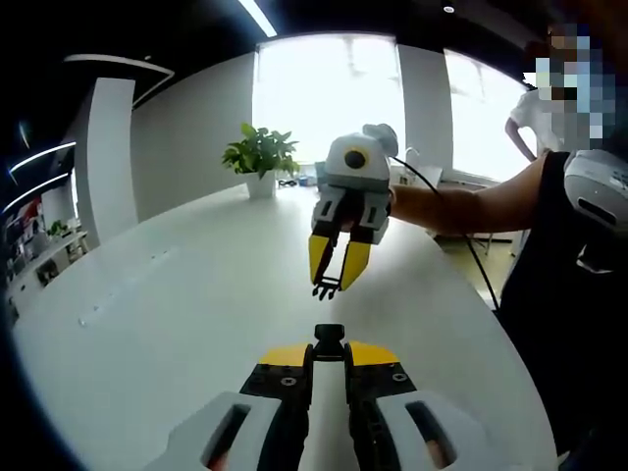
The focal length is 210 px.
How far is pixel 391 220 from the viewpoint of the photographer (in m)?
0.532

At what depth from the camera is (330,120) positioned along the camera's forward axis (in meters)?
2.030

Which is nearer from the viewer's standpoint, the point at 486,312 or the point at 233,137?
the point at 486,312

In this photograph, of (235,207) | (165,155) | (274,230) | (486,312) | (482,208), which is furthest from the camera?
(165,155)

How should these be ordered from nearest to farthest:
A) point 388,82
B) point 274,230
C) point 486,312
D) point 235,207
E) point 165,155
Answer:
point 486,312
point 274,230
point 235,207
point 388,82
point 165,155

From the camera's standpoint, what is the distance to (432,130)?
1845mm

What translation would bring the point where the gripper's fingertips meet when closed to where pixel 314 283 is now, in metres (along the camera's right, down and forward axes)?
(-0.005, -0.018, 0.056)

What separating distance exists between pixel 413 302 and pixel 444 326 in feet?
0.167

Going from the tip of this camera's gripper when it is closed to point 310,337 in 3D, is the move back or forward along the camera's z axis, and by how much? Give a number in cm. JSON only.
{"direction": "forward", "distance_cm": 6.4}

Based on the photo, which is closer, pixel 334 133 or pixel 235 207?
pixel 235 207

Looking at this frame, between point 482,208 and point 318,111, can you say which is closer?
point 482,208

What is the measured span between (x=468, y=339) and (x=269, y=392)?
20.3 centimetres

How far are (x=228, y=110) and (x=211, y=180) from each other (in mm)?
893

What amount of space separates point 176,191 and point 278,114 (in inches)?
64.14

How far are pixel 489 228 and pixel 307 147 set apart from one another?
2236mm

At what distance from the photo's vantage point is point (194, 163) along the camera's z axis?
207.8cm

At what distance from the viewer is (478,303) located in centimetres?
20.6

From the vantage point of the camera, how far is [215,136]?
2.005 m

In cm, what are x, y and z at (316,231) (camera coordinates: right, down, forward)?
(-0.7, -1.5, 20.5)

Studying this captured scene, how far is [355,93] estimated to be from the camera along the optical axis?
6.107ft

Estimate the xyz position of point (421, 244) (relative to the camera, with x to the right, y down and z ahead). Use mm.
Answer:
(195, -2, 382)

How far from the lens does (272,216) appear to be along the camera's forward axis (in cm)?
60.0

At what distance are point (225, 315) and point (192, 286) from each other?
99 millimetres

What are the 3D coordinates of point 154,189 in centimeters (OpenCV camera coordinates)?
(-228.5, -76.0, 205.2)

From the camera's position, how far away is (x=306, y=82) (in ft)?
6.137

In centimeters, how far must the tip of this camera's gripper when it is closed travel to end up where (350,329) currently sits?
8.6

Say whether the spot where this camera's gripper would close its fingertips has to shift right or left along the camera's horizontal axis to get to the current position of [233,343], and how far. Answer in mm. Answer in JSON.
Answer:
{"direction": "left", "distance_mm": 86}
